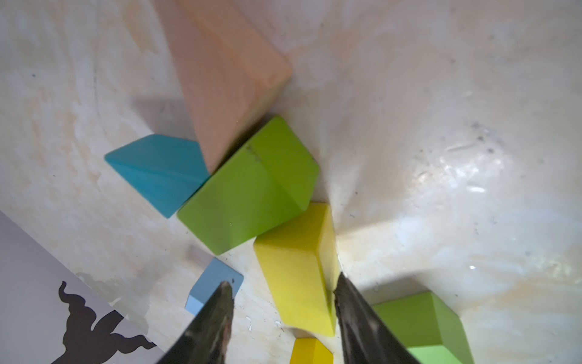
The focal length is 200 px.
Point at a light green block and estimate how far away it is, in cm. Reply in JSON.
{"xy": [257, 192], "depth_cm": 7.3}
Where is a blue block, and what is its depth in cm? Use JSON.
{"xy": [160, 164], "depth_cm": 9.0}
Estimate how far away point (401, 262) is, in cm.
10.4
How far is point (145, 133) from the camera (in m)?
0.123
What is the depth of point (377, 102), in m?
0.073
